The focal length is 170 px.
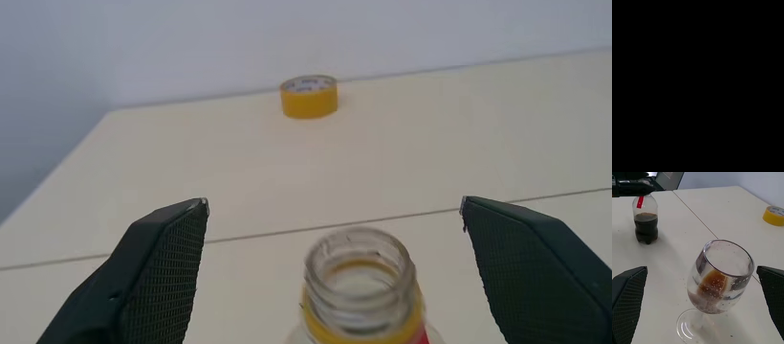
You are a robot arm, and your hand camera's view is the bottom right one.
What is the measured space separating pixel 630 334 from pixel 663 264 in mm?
319

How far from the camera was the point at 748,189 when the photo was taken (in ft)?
2.718

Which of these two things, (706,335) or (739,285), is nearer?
(739,285)

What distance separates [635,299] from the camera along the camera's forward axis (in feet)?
0.258

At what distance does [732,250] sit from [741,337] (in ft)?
0.590

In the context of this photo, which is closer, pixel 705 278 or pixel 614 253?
pixel 705 278

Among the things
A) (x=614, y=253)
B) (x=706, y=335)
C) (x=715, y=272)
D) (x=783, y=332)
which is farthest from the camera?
(x=614, y=253)

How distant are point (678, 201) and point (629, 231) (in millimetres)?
269

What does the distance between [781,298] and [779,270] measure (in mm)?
16

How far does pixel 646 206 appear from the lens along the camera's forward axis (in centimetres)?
36.2

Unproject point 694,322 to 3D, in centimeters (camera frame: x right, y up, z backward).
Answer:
(-0.7, -11.6, -29.4)

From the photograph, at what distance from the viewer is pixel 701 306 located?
0.649ft

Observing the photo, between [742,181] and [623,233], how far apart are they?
2.202 feet

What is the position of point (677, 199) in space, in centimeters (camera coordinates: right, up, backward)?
(-8.4, 24.3, -66.6)

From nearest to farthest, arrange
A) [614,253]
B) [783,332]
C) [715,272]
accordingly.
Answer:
[783,332] → [715,272] → [614,253]

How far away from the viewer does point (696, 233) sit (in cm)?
49.6

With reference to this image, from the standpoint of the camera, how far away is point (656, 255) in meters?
0.404

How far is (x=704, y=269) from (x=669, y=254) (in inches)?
9.96

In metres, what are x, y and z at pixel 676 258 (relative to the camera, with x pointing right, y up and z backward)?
(-0.053, 0.000, -0.407)

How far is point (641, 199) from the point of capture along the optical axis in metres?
0.347

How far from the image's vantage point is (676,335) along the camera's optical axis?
273mm

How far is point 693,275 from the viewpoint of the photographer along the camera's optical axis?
0.193 m
